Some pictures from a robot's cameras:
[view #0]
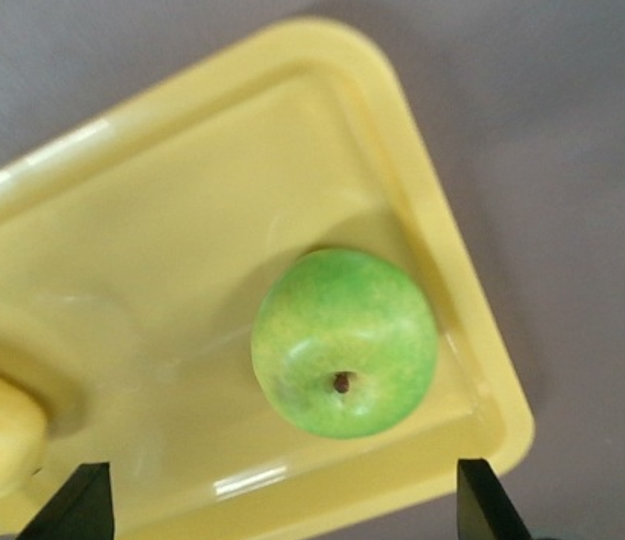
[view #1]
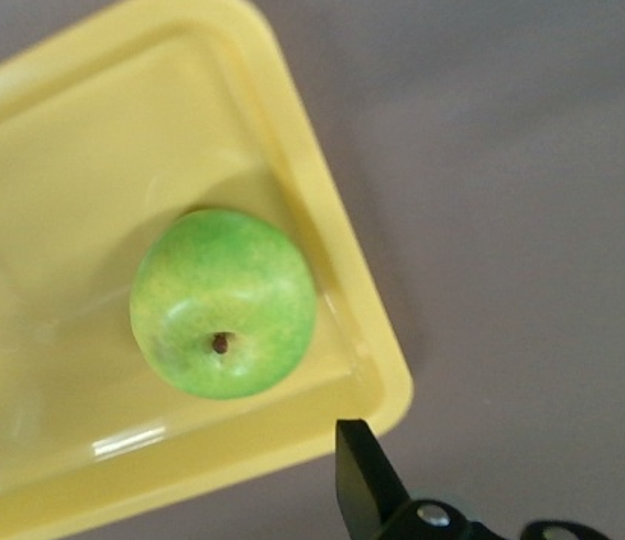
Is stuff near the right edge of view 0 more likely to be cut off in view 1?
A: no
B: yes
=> A: no
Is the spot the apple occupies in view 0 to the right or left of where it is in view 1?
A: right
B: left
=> A: right
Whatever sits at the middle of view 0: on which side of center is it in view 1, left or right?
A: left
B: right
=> A: left
